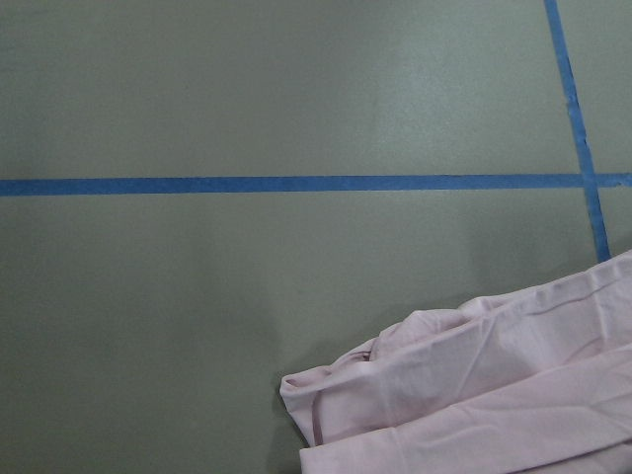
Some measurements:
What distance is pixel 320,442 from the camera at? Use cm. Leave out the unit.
24.9
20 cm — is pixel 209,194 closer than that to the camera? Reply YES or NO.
NO
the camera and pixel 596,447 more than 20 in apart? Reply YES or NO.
NO
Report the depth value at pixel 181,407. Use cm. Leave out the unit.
24.8
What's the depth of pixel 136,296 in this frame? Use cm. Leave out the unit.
25.8
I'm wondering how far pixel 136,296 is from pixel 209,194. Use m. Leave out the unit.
0.072
